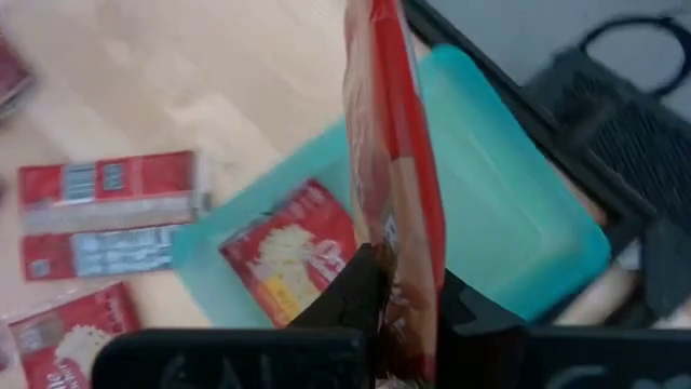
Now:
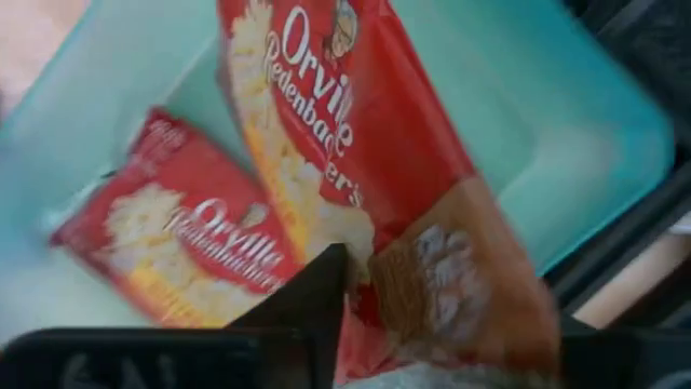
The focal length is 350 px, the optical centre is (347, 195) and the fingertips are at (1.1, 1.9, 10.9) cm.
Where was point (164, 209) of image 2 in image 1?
[301, 242]
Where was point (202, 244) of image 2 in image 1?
[320, 270]
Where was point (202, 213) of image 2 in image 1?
[325, 249]
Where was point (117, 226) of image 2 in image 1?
[265, 248]
